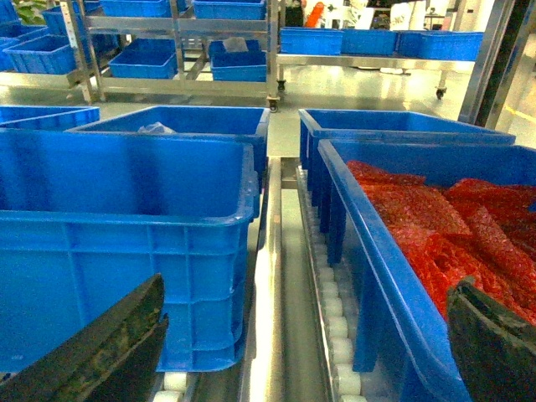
[request] The blue box at column 399, row 316 sideways from the fingers: how far? Answer in cm. Use signs: + is left.
[reply] -5.8
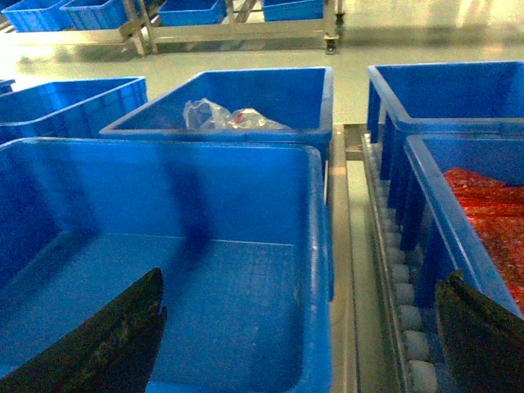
[request] The blue box at column 237, row 303 sideways from the fingers: how far? Answer in cm. Count left as positive.
[reply] 4.9
